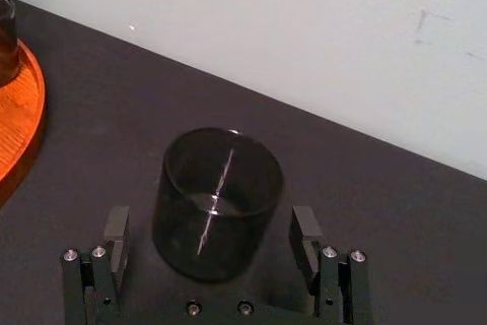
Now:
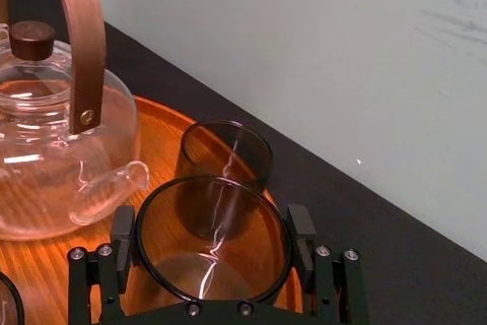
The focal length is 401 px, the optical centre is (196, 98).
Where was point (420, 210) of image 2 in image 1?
[180, 56]
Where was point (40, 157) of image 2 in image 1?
out of view
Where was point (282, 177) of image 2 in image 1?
[57, 47]
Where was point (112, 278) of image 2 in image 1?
on the gripper
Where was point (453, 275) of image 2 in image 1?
[194, 92]
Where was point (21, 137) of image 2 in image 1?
out of view
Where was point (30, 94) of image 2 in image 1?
out of view
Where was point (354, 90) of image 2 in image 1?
out of view
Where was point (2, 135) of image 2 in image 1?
out of view
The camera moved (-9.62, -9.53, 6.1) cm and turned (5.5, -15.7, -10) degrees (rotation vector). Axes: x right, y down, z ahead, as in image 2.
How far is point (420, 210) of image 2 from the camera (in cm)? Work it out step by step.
Same point in image 1: (180, 56)
Lens distortion: small
With the camera's turn undone = (180, 56) rotated by (-5.5, 15.7, 10) degrees = (295, 102)
Shift in x = 295 - 420 = -125 px
Pixels from centre = 295 - 196 = 99 px
Depth = (focal length × move right - pixels from centre × move ahead) / shift = (401 × (-9.62) - 99 × 6.1) / (-125) = (-3857.62 - 603.9) / (-125) = -4461.52 / (-125) = 35.7 cm
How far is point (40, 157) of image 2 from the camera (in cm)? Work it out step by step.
Same point in image 1: out of view, so can't triangulate
Depth ≈ 22.7 cm
